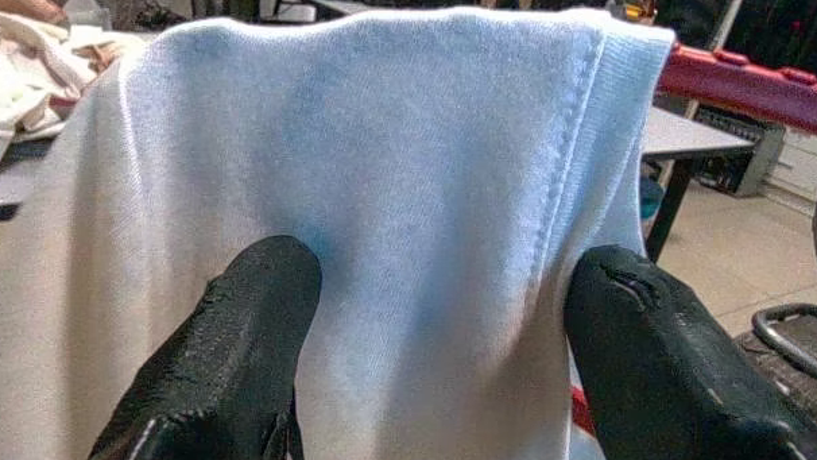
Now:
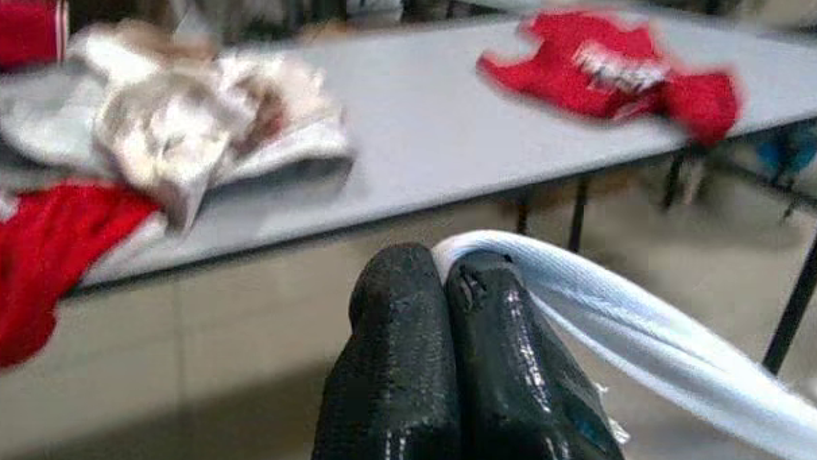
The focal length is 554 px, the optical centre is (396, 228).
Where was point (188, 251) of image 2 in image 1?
out of view
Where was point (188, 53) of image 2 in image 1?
[29, 7]
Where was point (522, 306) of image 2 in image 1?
on the gripper
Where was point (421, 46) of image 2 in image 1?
hidden
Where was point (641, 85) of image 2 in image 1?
hidden
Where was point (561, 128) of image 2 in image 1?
hidden
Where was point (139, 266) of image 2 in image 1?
out of view
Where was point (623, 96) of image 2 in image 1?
hidden
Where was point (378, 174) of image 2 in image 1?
hidden
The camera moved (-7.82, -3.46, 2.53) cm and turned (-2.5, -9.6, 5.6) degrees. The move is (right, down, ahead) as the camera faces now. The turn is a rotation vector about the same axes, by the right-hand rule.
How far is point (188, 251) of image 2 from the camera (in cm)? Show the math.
Match in image 1: out of view, so can't triangulate
Depth ≈ 45.4 cm
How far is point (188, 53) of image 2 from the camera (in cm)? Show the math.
Match in image 1: (29, 7)
Lens distortion: small
Without the rotation = (29, 7) rotated by (2.5, 9.6, -5.6) degrees = (127, 30)
Parallax in x = 127 - 188 = -61 px
Pixels from centre = 127 - 396 = -269 px
Depth = (focal length × move right - pixels from centre × move ahead) / parallax = (554 × (-7.82) - (-269) × 2.53) / (-61) = (-4332.28 - (-680.57)) / (-61) = -3651.71 / (-61) = 59.9 cm
